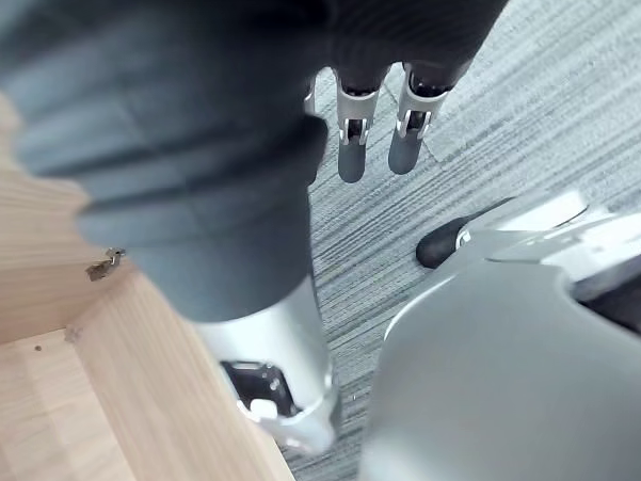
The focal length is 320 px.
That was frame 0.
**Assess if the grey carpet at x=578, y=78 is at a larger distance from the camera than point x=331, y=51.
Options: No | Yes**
Yes

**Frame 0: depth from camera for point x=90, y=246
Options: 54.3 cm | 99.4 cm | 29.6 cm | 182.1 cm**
54.3 cm

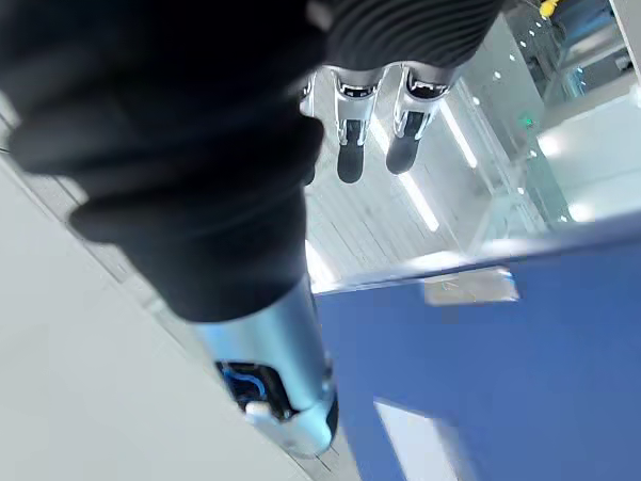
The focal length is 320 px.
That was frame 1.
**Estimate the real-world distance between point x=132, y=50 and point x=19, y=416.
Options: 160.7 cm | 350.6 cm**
160.7 cm

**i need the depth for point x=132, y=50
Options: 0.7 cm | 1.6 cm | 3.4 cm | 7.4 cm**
3.4 cm

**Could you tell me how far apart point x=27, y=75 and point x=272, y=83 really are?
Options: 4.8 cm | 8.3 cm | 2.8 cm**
2.8 cm

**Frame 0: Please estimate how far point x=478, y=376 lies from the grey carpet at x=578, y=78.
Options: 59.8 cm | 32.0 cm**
59.8 cm

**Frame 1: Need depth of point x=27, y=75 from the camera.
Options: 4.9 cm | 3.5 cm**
3.5 cm

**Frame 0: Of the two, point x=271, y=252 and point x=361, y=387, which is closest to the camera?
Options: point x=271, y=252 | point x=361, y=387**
point x=271, y=252

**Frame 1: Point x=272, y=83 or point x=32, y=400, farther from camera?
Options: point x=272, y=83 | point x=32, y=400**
point x=32, y=400

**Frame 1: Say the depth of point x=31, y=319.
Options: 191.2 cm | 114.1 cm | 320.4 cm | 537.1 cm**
114.1 cm

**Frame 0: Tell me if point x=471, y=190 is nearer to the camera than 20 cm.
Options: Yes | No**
No

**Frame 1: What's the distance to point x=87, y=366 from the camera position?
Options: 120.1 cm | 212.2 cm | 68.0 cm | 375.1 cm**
120.1 cm

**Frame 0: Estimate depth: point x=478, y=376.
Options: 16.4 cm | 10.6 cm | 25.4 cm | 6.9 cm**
10.6 cm

